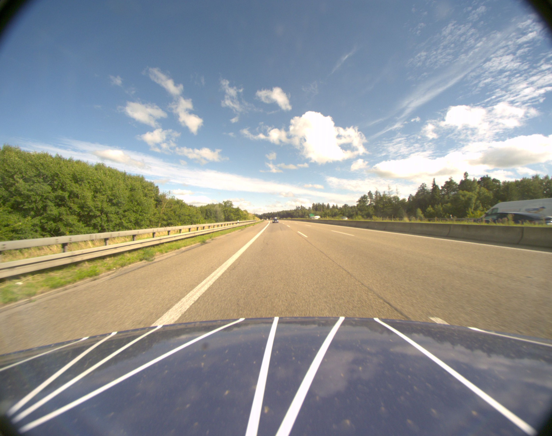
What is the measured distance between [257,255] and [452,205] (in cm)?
9443

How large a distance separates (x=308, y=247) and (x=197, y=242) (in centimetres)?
741

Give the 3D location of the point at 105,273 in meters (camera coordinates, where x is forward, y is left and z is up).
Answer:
(5.88, 5.21, -1.61)

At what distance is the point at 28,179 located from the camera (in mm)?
19461

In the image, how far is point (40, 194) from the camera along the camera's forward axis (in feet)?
60.6

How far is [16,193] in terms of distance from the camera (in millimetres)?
18041

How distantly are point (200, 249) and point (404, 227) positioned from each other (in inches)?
633

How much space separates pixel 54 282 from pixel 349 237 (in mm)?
14303

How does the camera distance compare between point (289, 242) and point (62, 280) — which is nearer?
point (62, 280)

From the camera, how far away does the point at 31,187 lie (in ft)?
61.8

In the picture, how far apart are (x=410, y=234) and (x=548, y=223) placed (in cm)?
681

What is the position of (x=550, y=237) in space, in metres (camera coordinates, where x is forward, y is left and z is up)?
(7.60, -10.73, -0.68)

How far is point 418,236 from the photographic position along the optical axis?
13.6 m

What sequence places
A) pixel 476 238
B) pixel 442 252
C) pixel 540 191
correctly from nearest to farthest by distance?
1. pixel 442 252
2. pixel 476 238
3. pixel 540 191

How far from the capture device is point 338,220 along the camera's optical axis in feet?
111

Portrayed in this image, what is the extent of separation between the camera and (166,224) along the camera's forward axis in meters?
40.7

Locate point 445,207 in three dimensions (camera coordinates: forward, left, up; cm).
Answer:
(7594, -6605, 485)

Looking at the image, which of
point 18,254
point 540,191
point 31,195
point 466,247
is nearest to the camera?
point 18,254

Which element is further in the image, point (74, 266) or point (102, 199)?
point (102, 199)

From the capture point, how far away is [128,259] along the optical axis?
746 centimetres

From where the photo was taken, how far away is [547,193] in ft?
229

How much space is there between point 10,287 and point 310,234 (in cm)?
1584

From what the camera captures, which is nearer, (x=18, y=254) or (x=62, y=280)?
(x=18, y=254)
